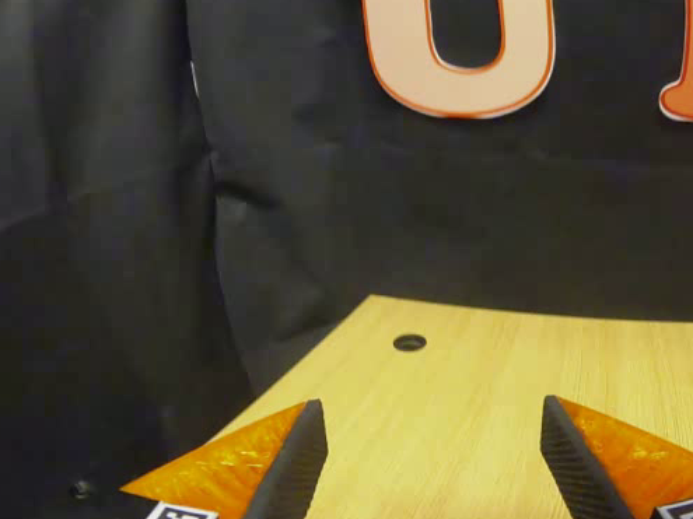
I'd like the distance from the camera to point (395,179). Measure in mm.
approx. 624mm
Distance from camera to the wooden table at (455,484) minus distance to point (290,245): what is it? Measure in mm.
approx. -337mm
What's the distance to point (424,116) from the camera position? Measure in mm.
approx. 557mm
